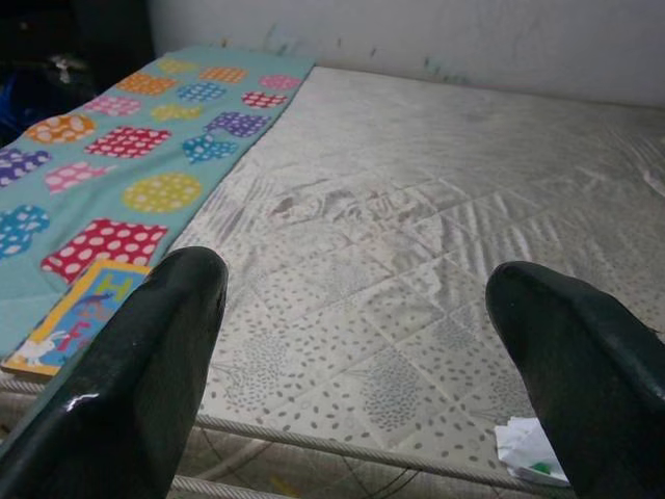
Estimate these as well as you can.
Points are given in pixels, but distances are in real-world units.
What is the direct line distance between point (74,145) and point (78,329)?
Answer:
Roughly 55.9 cm.
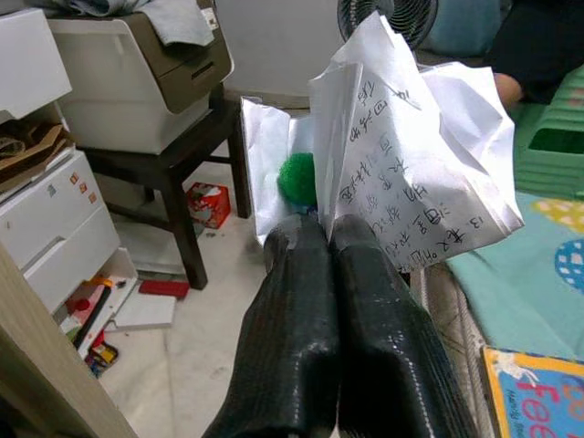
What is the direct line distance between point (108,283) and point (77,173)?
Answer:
Roughly 36.8 cm.
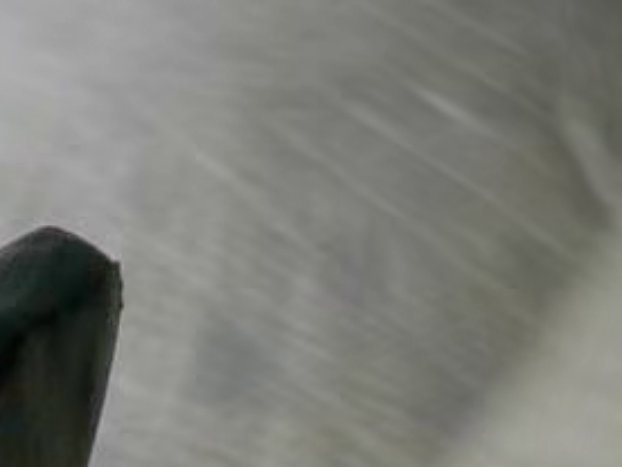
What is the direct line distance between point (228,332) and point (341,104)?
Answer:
Roughly 35.2 cm.
